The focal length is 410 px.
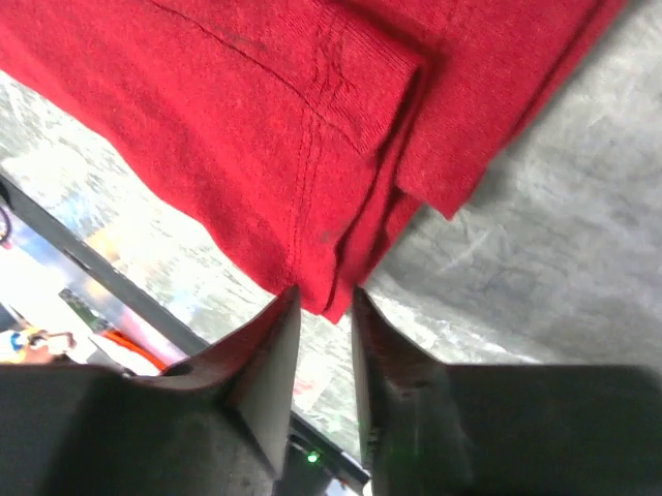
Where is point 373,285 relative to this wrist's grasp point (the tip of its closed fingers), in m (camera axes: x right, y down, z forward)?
(0.019, -0.002, 0.015)

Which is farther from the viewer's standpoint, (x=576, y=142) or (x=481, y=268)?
(x=481, y=268)

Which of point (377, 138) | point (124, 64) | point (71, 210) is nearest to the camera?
point (377, 138)

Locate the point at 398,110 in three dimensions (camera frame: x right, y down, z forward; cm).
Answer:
(1.4, -3.1, 9.2)

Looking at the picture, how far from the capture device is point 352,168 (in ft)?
0.371

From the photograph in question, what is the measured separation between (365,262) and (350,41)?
7.2cm

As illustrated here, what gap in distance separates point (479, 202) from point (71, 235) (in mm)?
504

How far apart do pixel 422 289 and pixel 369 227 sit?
37 mm

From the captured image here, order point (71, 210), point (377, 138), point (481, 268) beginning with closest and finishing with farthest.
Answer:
point (377, 138) < point (481, 268) < point (71, 210)

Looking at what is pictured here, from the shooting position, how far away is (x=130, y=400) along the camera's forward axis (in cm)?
4.0

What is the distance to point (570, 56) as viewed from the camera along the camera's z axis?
7.0 cm

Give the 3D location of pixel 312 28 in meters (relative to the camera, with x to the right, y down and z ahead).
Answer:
(-0.006, -0.050, 0.092)

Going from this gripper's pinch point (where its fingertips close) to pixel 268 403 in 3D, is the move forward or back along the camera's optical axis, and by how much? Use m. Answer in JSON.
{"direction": "back", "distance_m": 0.057}

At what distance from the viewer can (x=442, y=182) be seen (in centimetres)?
9.8

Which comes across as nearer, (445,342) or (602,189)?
(602,189)

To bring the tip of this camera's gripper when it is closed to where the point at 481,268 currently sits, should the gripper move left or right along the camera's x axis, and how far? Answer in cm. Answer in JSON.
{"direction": "right", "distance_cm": 4.9}

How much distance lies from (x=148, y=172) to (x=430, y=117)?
14.5 cm

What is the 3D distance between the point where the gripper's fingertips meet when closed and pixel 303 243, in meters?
0.021

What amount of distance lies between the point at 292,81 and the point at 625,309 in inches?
4.11

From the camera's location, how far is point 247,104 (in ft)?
0.406

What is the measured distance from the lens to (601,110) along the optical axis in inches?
3.02

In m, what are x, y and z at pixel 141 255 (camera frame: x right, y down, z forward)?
(-0.171, 0.008, 0.349)

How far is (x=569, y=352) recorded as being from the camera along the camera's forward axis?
125mm

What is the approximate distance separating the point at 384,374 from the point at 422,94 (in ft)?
0.194

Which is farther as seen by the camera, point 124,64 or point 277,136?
point 124,64

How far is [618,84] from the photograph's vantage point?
2.85 inches

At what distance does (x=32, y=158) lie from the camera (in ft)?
1.134
